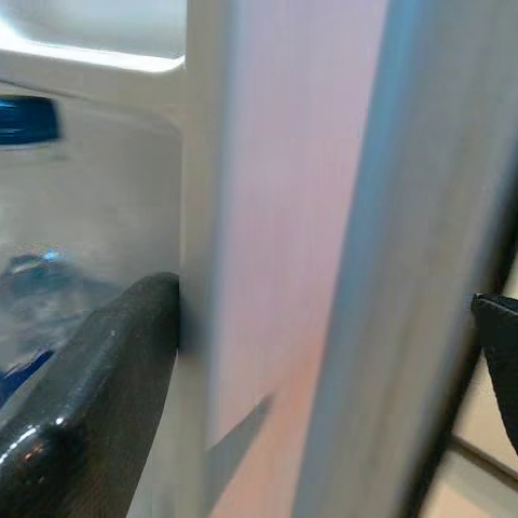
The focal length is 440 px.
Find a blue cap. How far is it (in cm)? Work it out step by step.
Location: (3, 119)
Endpoints: (2, 95), (2, 145)
Size in the image = 145 - 95 = 50 px
Physical size ≈ 1.3 cm
Distance = focal length × physical size / size in the image = 440 × 1.3 / 50 = 11.4 cm
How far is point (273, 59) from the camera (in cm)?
7.9
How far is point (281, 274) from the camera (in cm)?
10.6
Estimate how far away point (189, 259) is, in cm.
8.9
